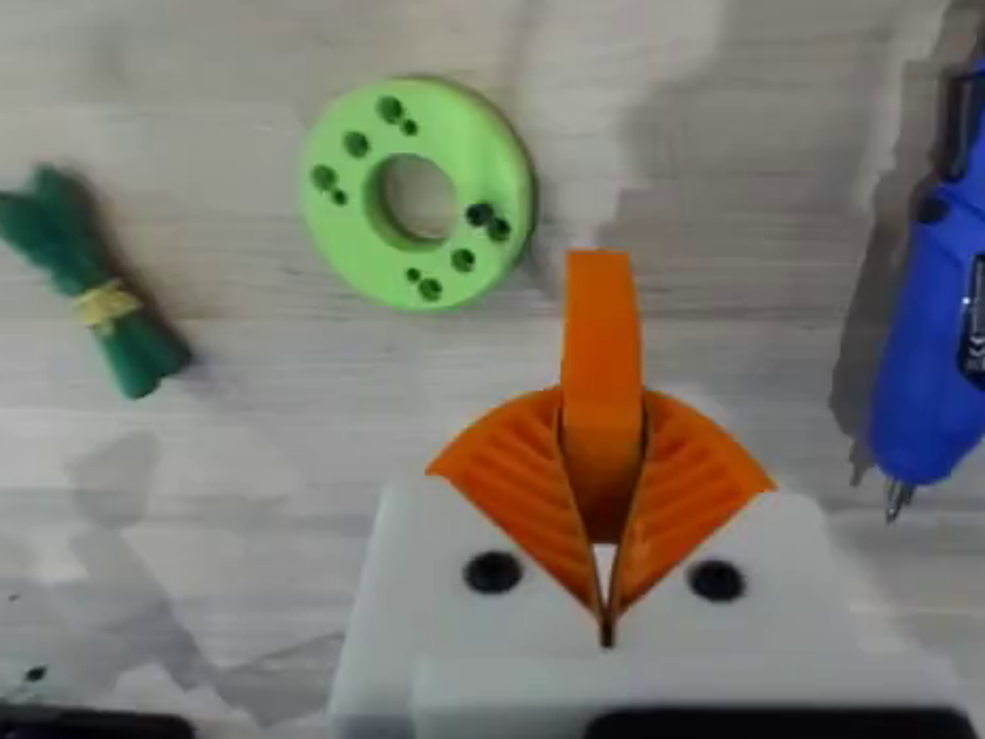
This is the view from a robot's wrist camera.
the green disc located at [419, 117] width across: 9.0 cm
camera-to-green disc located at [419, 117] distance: 28.6 cm
